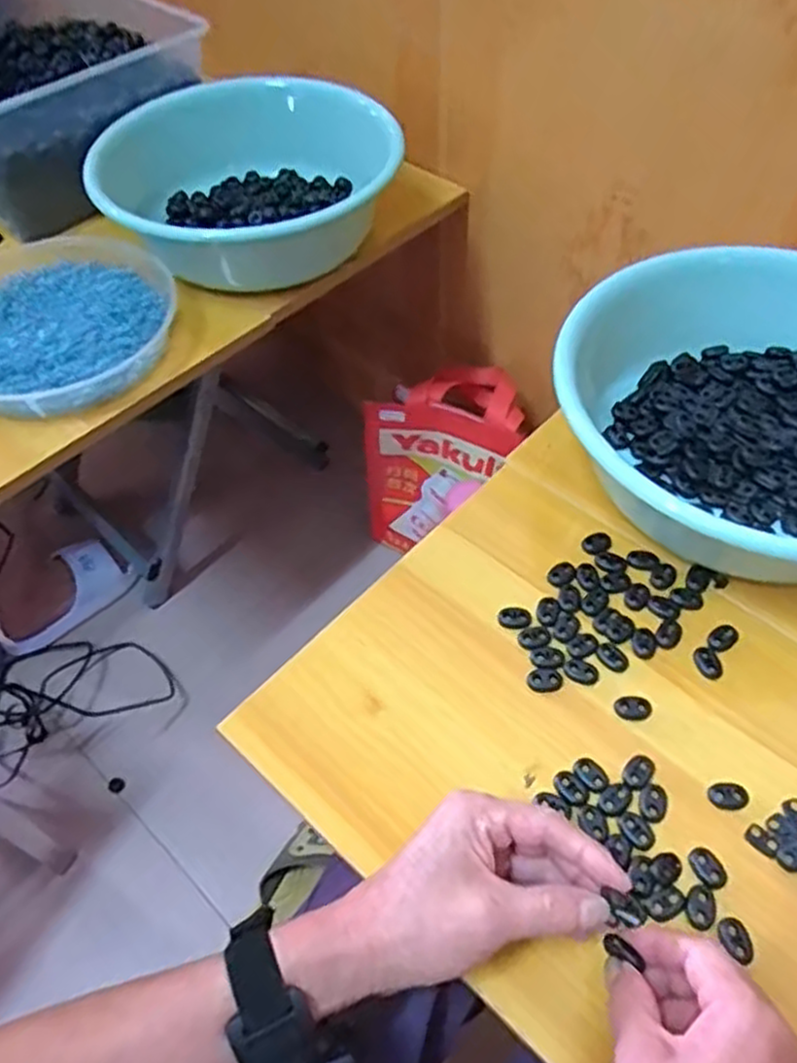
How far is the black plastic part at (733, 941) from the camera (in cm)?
40.5
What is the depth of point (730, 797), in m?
0.447
